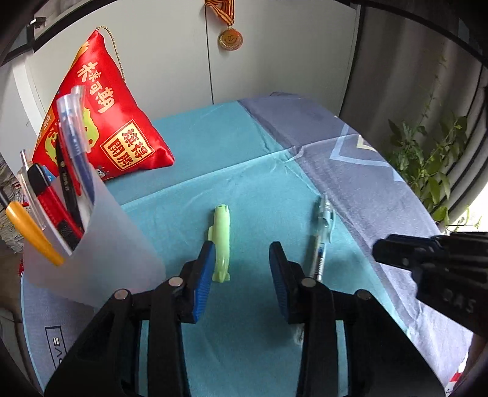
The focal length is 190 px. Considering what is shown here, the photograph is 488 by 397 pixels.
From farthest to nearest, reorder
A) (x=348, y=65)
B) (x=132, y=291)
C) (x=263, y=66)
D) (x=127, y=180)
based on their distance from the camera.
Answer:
(x=348, y=65), (x=263, y=66), (x=127, y=180), (x=132, y=291)

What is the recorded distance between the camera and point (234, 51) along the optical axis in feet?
1.277

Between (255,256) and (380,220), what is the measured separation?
142 millimetres

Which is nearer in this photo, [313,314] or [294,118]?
[313,314]

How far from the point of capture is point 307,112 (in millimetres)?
295

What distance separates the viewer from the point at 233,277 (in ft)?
0.443

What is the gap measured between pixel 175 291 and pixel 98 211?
4.9 centimetres

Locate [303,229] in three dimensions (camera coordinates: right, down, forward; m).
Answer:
(0.053, 0.026, 0.160)

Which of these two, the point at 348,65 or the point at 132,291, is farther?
the point at 348,65

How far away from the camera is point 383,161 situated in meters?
0.220

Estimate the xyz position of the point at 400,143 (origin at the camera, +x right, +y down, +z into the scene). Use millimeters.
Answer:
(400, -145, 341)

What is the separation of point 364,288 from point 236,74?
1.830 ft

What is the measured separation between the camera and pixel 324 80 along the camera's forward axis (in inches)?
21.19

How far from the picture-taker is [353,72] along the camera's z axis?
1.783 ft

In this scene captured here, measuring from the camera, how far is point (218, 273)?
0.427 ft

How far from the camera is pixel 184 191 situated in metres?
0.184

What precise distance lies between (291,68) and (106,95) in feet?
1.806
